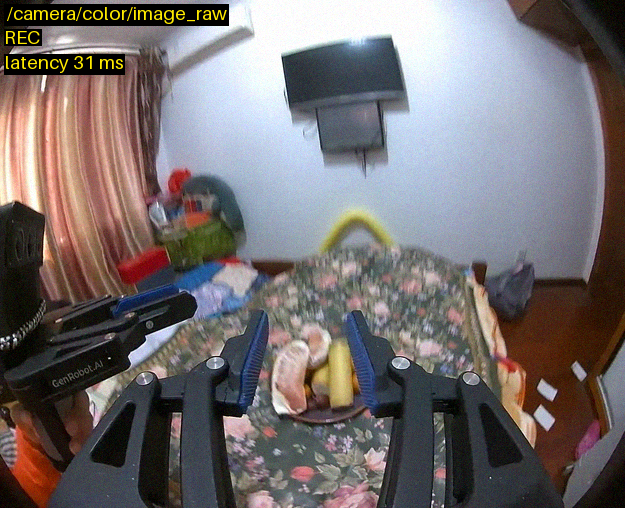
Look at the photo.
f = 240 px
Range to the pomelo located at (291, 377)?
The pomelo located at (291, 377) sits about 13.0 inches away.
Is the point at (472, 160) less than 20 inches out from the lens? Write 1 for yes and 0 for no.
0
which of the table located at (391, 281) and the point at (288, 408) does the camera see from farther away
Farther: the table located at (391, 281)
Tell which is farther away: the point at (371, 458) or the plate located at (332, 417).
The plate located at (332, 417) lies farther out.
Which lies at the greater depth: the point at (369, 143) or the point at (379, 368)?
Probably the point at (369, 143).
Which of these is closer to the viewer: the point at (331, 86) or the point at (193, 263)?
The point at (331, 86) is nearer.
